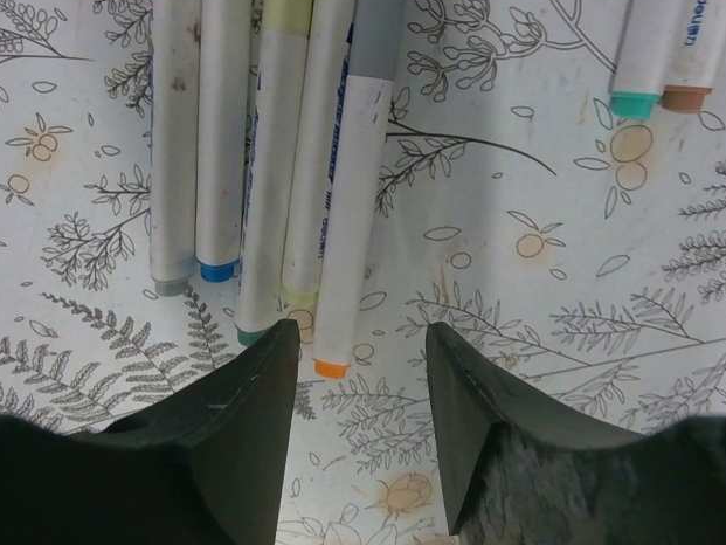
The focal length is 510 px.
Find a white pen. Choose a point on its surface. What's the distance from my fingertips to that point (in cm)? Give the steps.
Where the fingertips would meet: pixel (362, 332), depth ≈ 14.9 cm
White pen: pixel (379, 25), depth ≈ 13.4 cm
Forward = object depth − fingertip depth = 13.4 − 14.9 = -1.5 cm
Right of the fingertips ≈ 0.5 cm
Down from the fingertips ≈ -8.3 cm
Total distance = √(forward² + right² + down²) = √((-1.5)² + 0.5² + (-8.3)²) = 8.4 cm
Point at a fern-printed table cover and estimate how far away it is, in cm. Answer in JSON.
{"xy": [627, 249], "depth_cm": 16.4}
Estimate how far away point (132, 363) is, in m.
0.172
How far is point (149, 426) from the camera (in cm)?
7.3
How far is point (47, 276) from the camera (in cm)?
16.1
